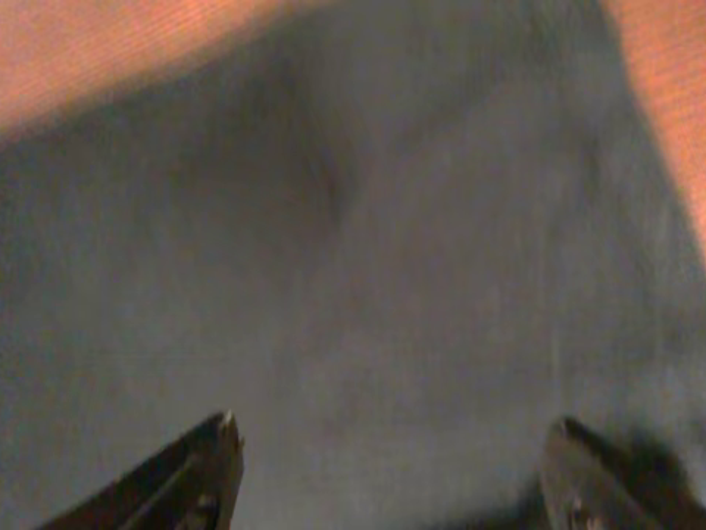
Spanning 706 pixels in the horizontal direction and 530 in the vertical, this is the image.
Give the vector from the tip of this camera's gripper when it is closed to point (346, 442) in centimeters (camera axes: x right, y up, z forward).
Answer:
(-1.0, -4.3, 11.4)

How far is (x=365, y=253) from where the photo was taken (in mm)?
201

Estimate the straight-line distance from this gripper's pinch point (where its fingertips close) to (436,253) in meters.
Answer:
0.110

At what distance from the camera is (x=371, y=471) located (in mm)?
207

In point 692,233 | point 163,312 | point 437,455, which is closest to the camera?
point 692,233

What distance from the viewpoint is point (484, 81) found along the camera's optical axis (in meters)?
0.185

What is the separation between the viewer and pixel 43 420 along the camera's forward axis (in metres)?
0.245

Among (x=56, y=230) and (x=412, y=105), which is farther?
(x=56, y=230)

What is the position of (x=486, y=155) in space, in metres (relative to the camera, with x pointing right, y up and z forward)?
(0.053, 0.044, 0.186)

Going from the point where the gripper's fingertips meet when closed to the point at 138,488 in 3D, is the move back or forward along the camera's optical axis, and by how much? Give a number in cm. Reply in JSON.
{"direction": "back", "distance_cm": 2.9}

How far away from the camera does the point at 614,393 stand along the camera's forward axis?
0.181 metres

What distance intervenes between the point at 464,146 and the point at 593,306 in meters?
0.082

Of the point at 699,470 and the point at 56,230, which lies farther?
the point at 56,230

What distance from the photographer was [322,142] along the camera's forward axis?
0.202 metres

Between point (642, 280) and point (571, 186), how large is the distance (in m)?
0.045

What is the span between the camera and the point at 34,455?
0.813 feet

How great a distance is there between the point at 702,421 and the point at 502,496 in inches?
3.30

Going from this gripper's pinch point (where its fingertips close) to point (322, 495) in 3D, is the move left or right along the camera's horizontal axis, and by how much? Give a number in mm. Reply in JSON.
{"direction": "left", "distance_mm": 21}

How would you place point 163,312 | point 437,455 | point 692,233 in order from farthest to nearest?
point 163,312
point 437,455
point 692,233

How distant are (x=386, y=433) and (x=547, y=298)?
0.089 metres

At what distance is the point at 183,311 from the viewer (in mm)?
223

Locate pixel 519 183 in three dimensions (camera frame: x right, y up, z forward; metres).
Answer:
(0.066, 0.032, 0.184)

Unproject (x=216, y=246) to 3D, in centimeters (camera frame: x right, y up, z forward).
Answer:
(-6.0, 0.8, 21.7)

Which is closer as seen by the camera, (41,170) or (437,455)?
(437,455)

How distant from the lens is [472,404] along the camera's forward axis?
0.637 ft

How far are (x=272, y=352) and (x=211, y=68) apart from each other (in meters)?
0.127

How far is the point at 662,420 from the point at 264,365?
16.6 centimetres
